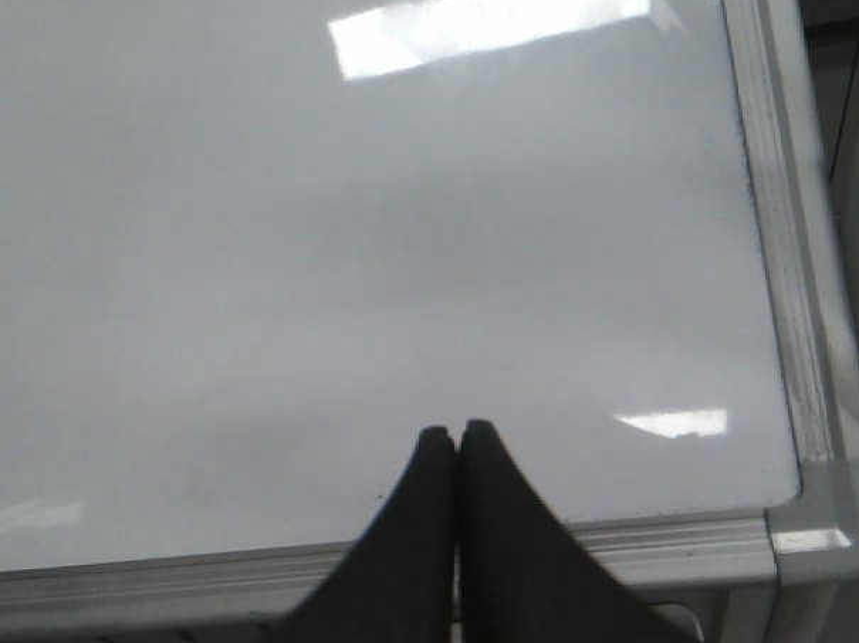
**Looking at the image, is the board @ (x=357, y=217) situated on the gripper's left or right?**
Left

**For the board @ (x=357, y=217), give the up-or-down offset from the gripper's boresight in the wrist image.**
15 millimeters up

